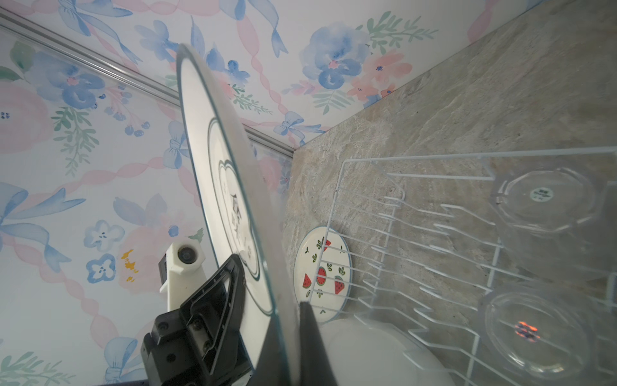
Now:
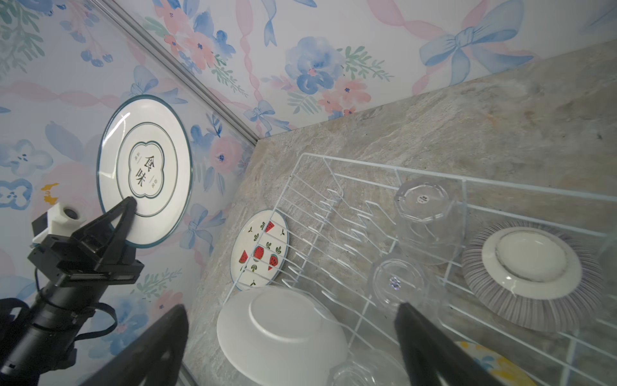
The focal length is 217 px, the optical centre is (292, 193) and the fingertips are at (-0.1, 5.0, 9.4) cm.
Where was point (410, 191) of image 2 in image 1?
[513, 185]
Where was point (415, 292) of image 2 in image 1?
[569, 359]
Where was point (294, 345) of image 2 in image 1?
out of view
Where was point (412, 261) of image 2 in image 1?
[546, 292]
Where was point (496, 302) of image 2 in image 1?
out of view
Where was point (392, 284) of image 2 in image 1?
[522, 333]
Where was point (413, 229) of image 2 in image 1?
[535, 243]
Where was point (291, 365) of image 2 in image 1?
out of view
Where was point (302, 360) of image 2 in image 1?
out of view
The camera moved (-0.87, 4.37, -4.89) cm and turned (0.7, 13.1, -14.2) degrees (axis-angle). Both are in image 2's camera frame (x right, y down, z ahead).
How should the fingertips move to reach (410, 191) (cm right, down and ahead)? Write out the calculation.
Match in image 1: (513, 185)
Lens distortion: small
Corrected for the turn = (513, 185) rotated by (-0.7, -13.1, 14.2) degrees = (426, 229)
Disparity in y = 229 - 191 = 38 px
Pixels from centre = 229 - 193 = 36 px
Depth = (focal length · move down - pixels from centre · move ahead) / disparity = (217 · 4.37 - 36 · (-4.89)) / 38 = (948.29 - (-176.04)) / 38 = 1124.33 / 38 = 29.6 cm
Right of the camera ≈ 16.3 cm
Down from the camera ≈ -0.2 cm
Offset = (right, down, depth) - fingertips = (16.3, -0.2, 29.6) - (-0.1, 5.0, 9.4) = (16.4, -5.2, 20.2) cm
Would the fingertips close on that exact spot? no
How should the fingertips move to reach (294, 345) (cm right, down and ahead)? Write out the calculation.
Match in image 1: out of view, so can't triangulate
Estimated depth ≈ 28.1 cm
Right of the camera ≈ 0.4 cm
Down from the camera ≈ 18.5 cm
Offset = (right, down, depth) - fingertips = (0.4, 18.5, 28.1) - (-0.1, 5.0, 9.4) = (0.5, 13.5, 18.7) cm
Would the fingertips close on that exact spot? no
